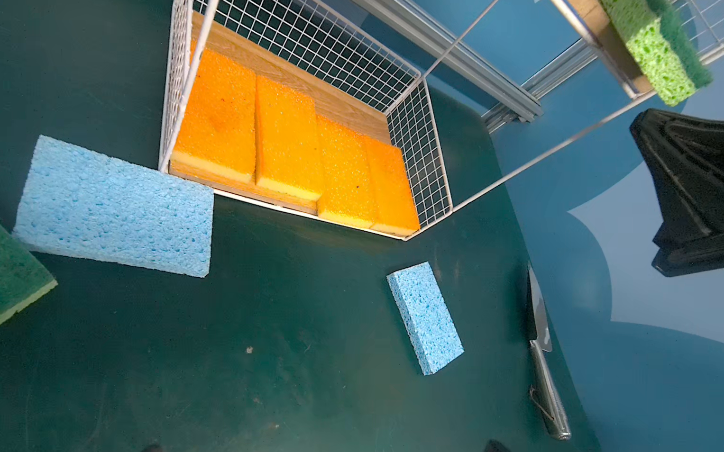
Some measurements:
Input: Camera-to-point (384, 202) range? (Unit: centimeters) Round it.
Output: Roughly 38 centimetres.
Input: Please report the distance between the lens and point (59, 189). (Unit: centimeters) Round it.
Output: Depth: 19 centimetres.
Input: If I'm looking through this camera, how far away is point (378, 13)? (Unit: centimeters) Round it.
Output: I'd say 47 centimetres.
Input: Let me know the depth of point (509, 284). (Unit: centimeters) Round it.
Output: Roughly 58 centimetres.
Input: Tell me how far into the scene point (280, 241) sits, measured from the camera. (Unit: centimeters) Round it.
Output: 31 centimetres, roughly.
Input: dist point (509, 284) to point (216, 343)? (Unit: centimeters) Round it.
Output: 51 centimetres
